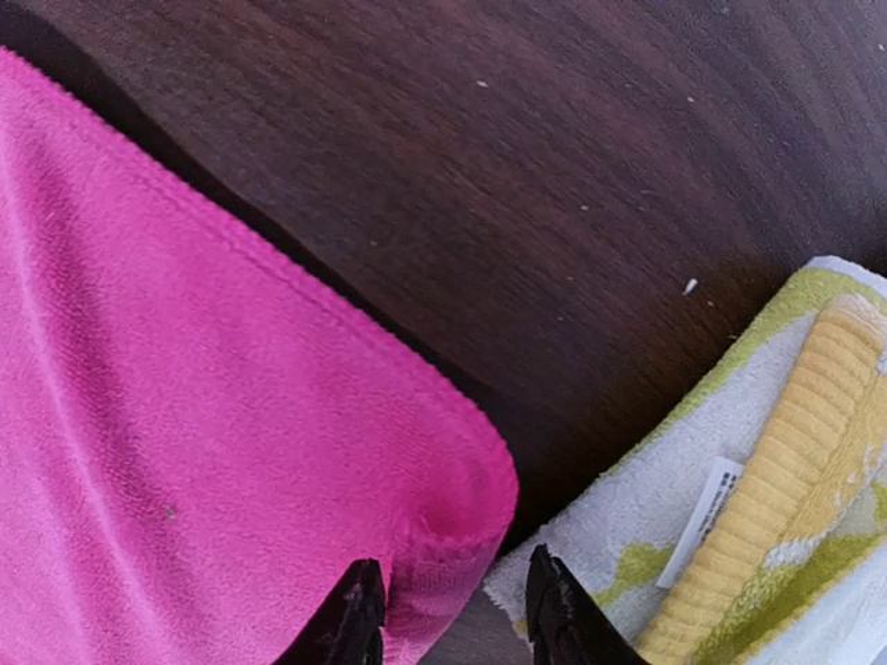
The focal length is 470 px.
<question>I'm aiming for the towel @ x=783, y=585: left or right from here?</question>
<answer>Right.</answer>
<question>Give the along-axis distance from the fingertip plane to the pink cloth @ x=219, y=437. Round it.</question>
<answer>2 cm.</answer>
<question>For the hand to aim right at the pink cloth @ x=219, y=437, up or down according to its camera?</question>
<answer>Up.</answer>
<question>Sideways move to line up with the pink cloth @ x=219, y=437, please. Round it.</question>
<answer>6 cm to the left.</answer>
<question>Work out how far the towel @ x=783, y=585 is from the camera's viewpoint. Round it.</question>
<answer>8 cm.</answer>
